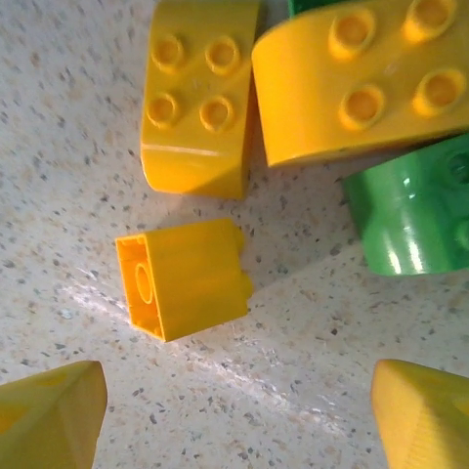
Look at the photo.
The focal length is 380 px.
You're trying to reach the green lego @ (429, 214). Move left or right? Looks like right.
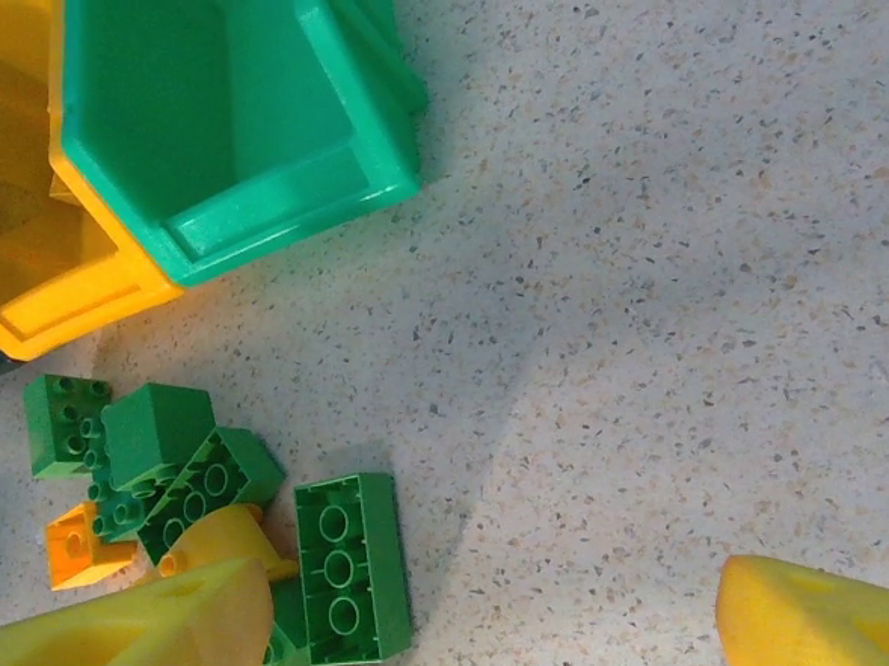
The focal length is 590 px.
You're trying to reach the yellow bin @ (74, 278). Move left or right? Looks like left.
